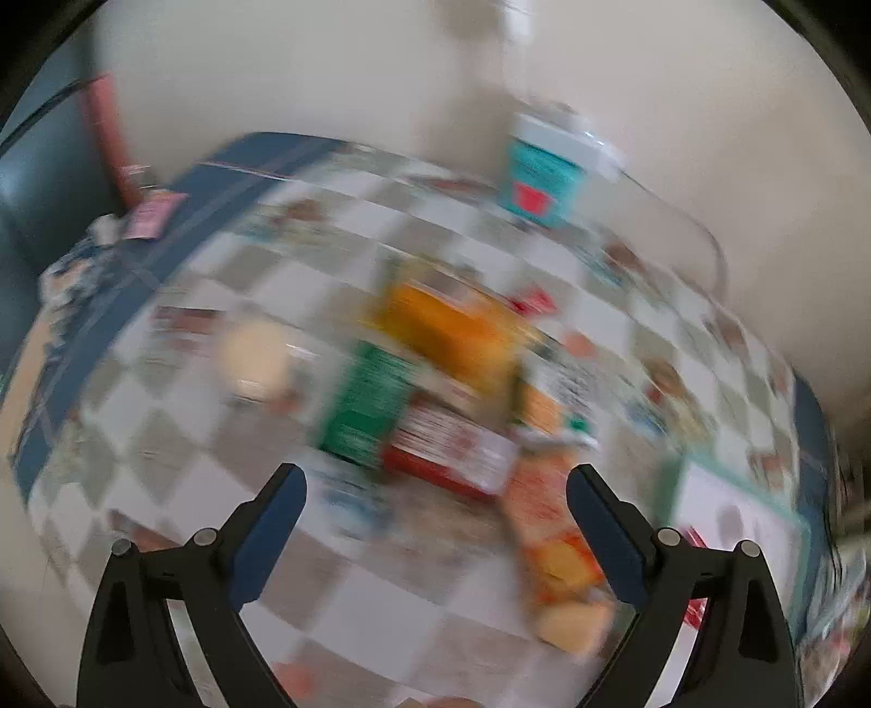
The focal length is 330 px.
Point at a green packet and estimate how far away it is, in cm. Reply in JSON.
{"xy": [373, 399], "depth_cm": 20.0}
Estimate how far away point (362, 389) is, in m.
0.202
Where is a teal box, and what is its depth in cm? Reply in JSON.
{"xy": [539, 193], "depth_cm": 32.6}
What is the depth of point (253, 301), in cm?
26.6
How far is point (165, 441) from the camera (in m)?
0.195
